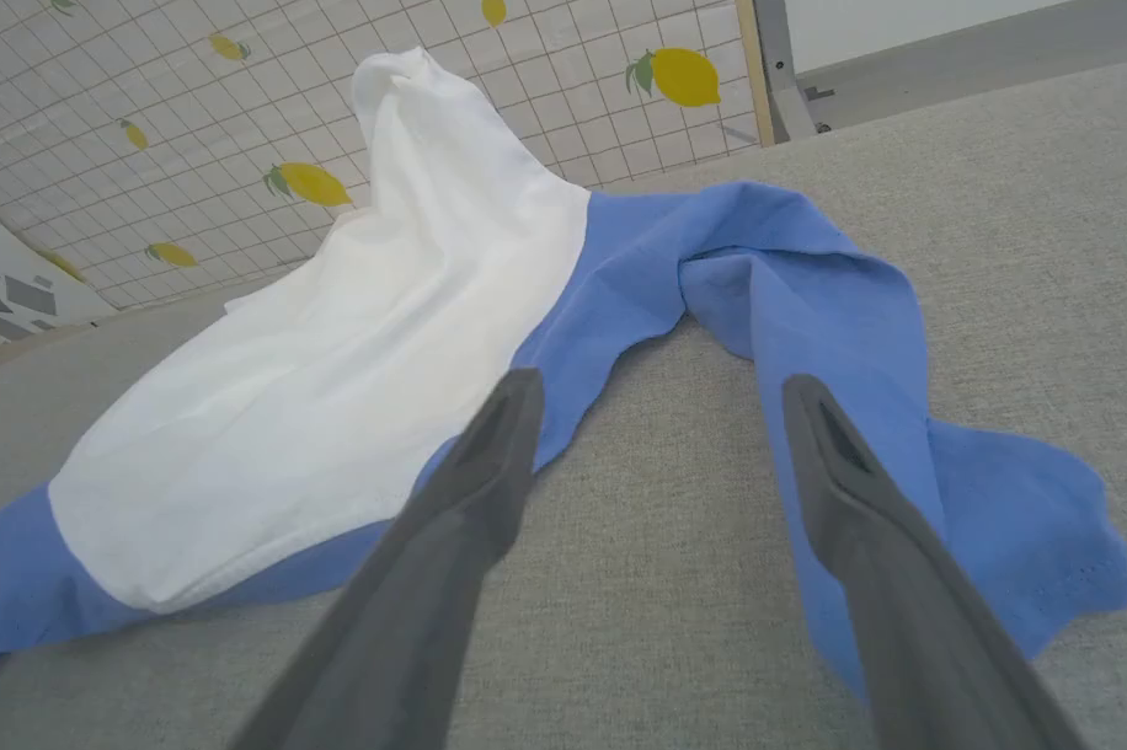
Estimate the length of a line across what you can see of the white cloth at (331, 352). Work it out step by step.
Actual size ≈ 27.5 cm
Edge pixels: (140, 608), (503, 125)
Size in the image = √((503 - 140)² + (608 - 125)²) = 604 px
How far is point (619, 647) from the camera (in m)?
0.18
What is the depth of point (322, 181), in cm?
94.5
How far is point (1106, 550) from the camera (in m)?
0.16
